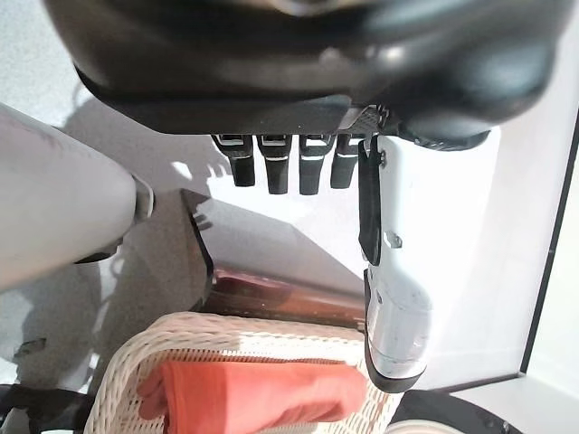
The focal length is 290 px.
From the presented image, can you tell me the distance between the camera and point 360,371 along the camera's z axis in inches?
14.85

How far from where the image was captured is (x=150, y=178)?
56.0 centimetres

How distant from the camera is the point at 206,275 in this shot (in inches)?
11.13

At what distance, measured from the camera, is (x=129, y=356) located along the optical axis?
0.196 meters

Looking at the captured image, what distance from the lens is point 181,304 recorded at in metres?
0.630

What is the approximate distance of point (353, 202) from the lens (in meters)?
0.857
